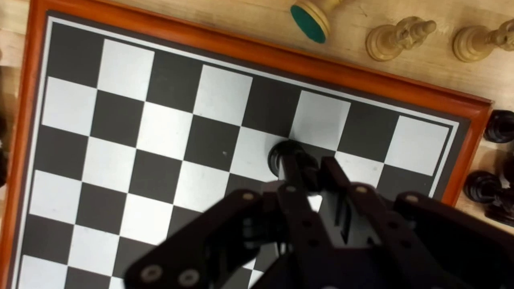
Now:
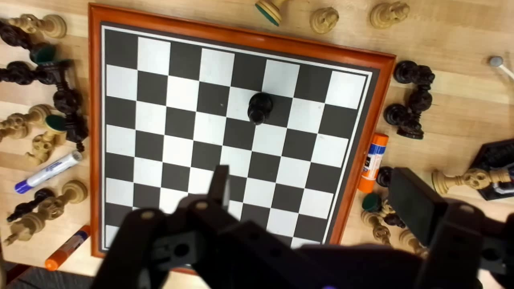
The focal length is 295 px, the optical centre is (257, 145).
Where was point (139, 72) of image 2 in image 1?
[99, 92]
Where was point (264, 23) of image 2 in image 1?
[298, 38]
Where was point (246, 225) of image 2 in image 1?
on the gripper
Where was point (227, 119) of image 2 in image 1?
[231, 175]
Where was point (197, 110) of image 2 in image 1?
[185, 158]
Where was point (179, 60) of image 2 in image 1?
[166, 80]
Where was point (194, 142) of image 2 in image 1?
[174, 207]
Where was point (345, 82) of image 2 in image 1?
[418, 133]
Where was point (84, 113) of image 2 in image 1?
[5, 148]
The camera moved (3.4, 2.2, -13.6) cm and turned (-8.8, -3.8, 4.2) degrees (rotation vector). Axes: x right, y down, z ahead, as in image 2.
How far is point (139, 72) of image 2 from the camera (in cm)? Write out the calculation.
Same point in image 1: (99, 92)
Lens distortion: small
Corrected for the turn = (99, 92) rotated by (8.8, 3.8, -4.2) degrees = (113, 57)
Parallax in x = 113 − 139 = -26 px
Pixels from centre = 113 − 257 = -144 px
Depth = (focal length × move right − pixels from centre × move ahead) / parallax = (295 × 3.4 − (-144) × (-13.6)) / (-26) = (1003 − 1958.4) / (-26) = -955.4 / (-26) = 36.7 cm
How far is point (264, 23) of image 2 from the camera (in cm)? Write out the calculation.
Same point in image 1: (298, 38)
Lens distortion: small
Corrected for the turn = (298, 38) rotated by (8.8, 3.8, -4.2) degrees = (312, -22)
Parallax in x = 312 − 264 = 48 px
Pixels from centre = 312 − 257 = 55 px
Depth = (focal length × move right − pixels from centre × move ahead) / parallax = (295 × 3.4 − 55 × (-13.6)) / 48 = (1003 − (-748)) / 48 = 1751 / 48 = 36.5 cm
